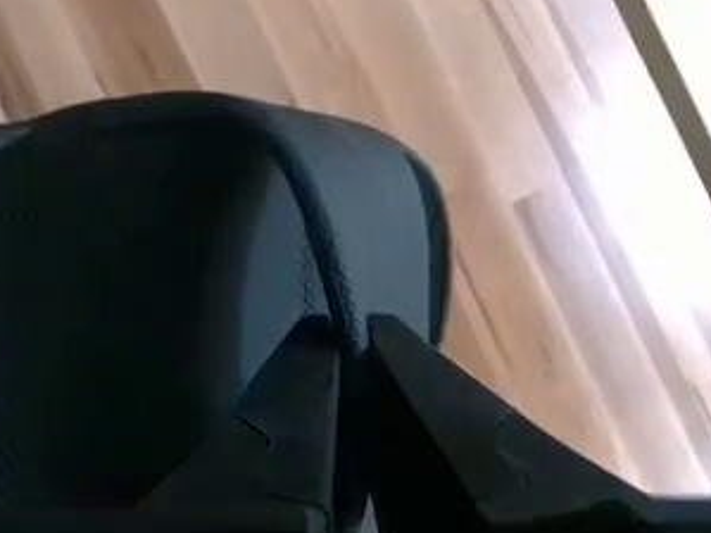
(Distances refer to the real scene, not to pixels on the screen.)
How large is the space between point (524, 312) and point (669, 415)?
0.367 ft

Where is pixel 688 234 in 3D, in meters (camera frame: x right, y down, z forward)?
(0.200, -0.020, 0.488)

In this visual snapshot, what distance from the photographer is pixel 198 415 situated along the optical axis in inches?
5.68

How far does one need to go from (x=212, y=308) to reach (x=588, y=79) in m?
0.384

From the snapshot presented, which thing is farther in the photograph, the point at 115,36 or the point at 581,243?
the point at 581,243

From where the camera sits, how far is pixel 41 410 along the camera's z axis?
0.469ft

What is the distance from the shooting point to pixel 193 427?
14.4 cm

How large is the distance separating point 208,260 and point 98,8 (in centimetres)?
24.9

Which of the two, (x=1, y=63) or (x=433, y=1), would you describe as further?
(x=433, y=1)

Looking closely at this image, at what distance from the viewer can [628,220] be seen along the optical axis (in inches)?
18.40

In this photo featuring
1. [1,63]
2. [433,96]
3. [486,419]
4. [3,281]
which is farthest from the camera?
[433,96]

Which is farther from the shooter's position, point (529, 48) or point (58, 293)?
point (529, 48)

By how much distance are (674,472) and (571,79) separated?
0.230m

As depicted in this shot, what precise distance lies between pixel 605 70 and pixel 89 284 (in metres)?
0.408

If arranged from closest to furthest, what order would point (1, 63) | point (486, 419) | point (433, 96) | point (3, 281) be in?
point (486, 419) < point (3, 281) < point (1, 63) < point (433, 96)

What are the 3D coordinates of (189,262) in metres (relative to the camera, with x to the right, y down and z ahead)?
(-0.030, -0.001, 0.139)

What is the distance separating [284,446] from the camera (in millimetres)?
70

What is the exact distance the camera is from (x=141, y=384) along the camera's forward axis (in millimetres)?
144

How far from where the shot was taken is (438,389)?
84 mm

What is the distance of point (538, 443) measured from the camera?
0.241ft

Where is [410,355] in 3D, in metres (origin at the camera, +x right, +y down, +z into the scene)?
(0.006, 0.010, 0.094)

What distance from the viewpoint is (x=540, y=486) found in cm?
6.5

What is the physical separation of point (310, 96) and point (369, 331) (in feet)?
0.972
